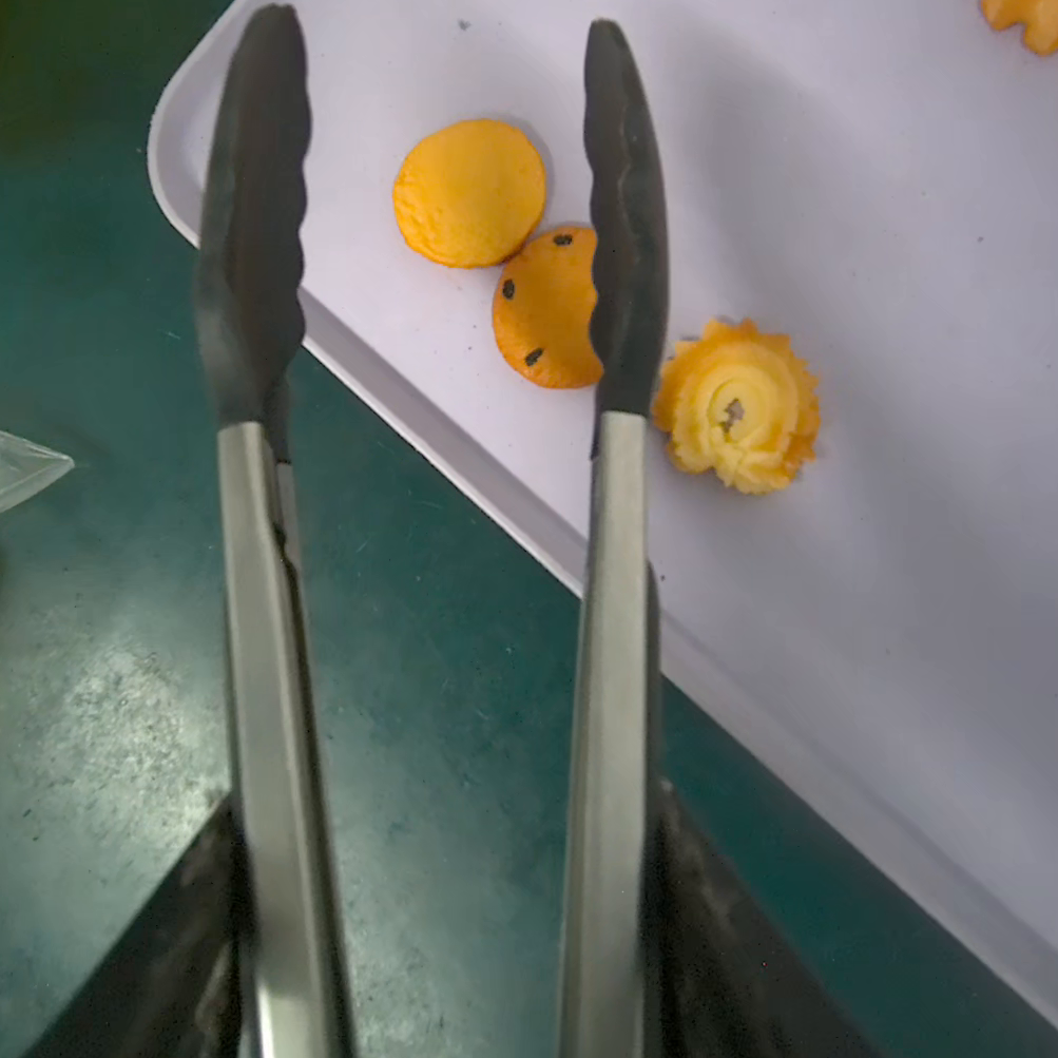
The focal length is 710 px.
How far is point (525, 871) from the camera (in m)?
0.180
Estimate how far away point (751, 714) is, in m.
0.176
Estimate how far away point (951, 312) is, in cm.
18.5
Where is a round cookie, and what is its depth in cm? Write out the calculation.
Position in the image: (473, 174)
Edges: (393, 193), (544, 193)
Apparent size = 544 - 393 = 151 px
Actual size ≈ 4.3 cm
Depth = focal length * actual size / apparent size = 710 * 4.3 / 151 = 20.2 cm
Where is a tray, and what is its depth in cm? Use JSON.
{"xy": [1057, 636], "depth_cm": 16.9}
